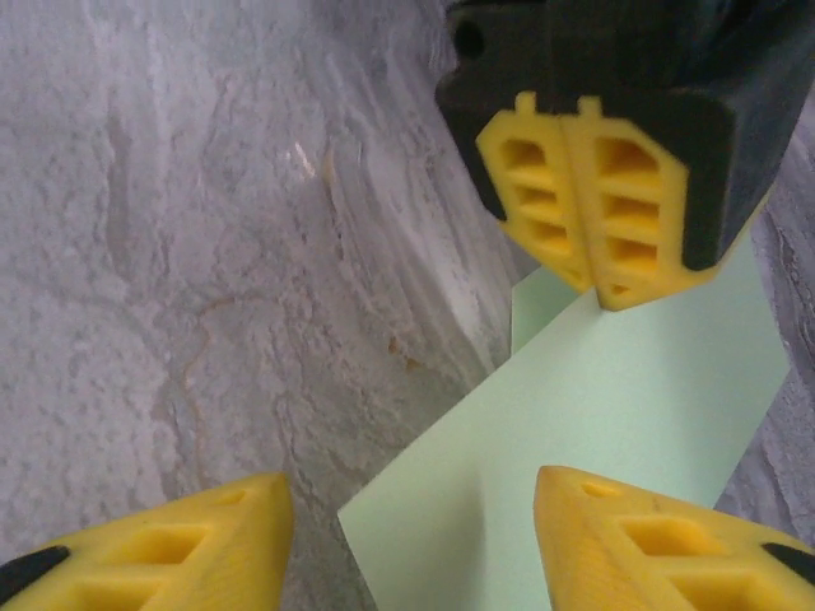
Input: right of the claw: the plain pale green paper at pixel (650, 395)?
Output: yes
